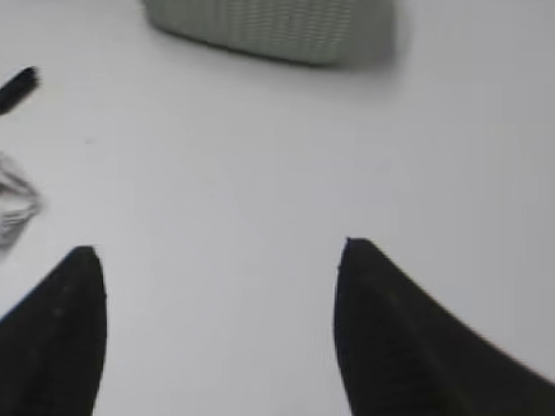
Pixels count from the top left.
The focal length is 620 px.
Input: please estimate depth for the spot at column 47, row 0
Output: ~48.9 cm
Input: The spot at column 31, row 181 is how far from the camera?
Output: ~39.5 cm
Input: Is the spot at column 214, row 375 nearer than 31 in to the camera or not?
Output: yes
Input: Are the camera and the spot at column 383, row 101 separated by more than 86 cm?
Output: no
